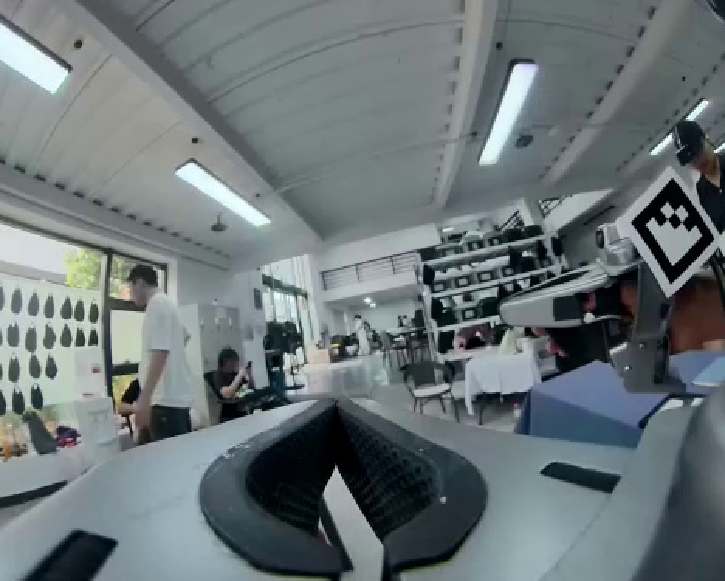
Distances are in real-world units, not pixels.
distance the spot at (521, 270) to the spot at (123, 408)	14.8 feet
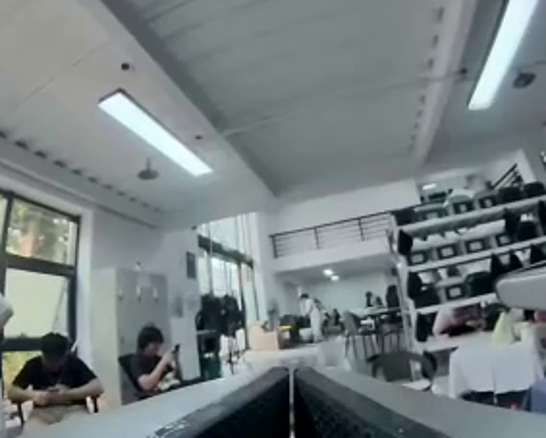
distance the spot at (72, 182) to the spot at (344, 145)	9.8 feet
